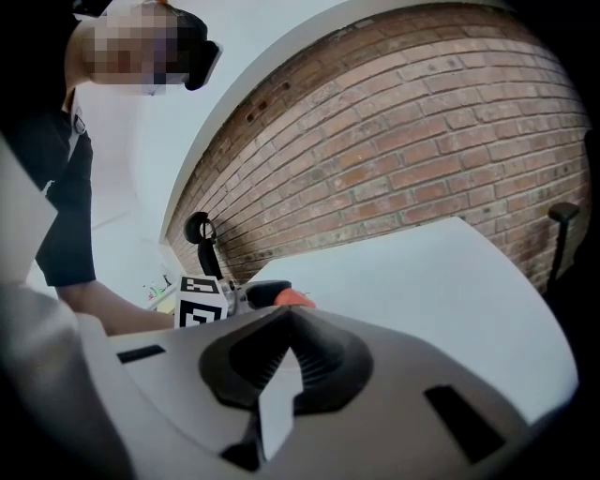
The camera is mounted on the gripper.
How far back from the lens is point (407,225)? 38.8cm.
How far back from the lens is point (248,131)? 48.4cm.
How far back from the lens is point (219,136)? 54.7cm.
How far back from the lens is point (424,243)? 29.4cm.
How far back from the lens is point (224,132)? 52.9cm.
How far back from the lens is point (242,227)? 73.7cm.
